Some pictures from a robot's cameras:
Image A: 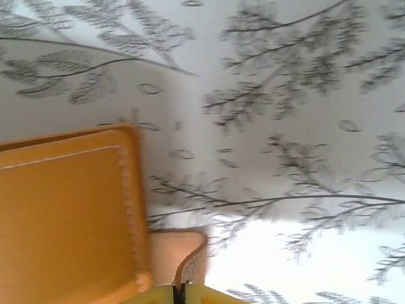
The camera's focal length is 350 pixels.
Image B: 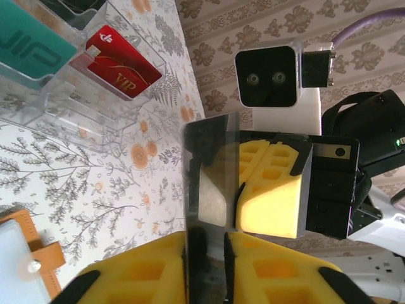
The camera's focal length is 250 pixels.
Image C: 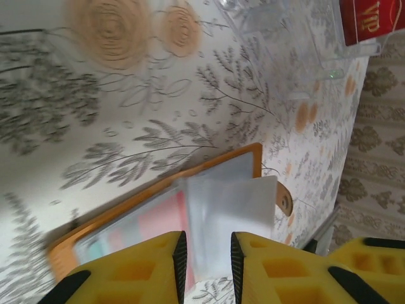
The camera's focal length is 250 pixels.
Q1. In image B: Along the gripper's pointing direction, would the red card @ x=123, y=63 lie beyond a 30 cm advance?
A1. no

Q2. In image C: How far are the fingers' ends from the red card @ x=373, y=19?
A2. 21.4 cm

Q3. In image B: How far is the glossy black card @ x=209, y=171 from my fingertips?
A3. 3.2 cm

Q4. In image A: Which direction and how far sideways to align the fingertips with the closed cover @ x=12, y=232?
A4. 4.3 cm to the left

